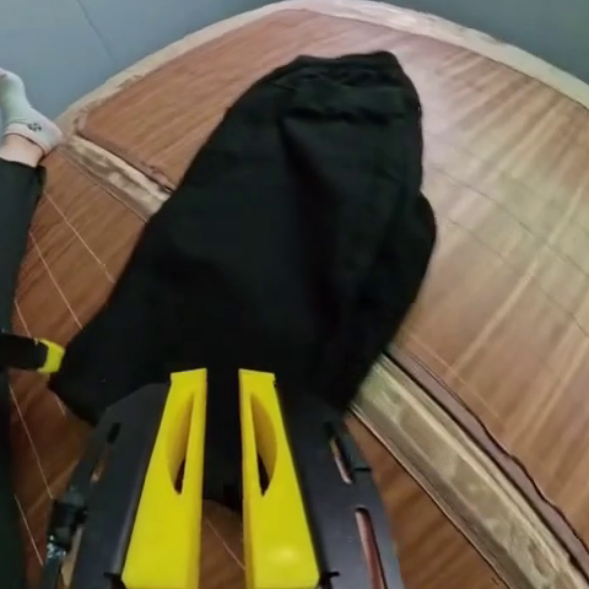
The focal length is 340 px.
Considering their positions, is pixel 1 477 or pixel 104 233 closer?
pixel 1 477

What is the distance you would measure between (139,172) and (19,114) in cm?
37.4

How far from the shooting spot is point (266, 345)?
25.8cm

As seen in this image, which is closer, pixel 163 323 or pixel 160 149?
pixel 163 323

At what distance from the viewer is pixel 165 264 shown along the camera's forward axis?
0.315 meters

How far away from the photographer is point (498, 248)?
0.321 metres

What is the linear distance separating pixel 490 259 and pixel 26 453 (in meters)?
0.522

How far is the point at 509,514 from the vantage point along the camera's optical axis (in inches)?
7.71

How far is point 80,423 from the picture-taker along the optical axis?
27.2cm

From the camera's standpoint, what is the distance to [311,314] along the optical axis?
26.8cm

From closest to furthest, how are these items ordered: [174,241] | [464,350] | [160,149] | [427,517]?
[427,517] → [464,350] → [174,241] → [160,149]

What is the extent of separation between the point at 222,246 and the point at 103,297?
15.0 cm

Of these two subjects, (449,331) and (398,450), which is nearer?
(398,450)

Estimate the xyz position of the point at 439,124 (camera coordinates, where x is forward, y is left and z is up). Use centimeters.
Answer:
(43.5, -20.0, 23.4)

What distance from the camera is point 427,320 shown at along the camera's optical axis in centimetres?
28.5

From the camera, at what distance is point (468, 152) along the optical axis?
0.401m

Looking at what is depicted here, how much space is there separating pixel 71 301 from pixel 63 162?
1.200 feet

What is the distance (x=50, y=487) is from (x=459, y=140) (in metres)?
0.622

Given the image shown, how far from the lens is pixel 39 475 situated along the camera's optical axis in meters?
0.252

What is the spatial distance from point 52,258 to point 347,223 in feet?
1.273

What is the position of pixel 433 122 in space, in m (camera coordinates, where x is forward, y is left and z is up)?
(0.439, -0.193, 0.238)

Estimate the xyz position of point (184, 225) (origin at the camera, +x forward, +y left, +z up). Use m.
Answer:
(0.343, 0.109, 0.074)

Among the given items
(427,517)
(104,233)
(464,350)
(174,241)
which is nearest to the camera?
(427,517)
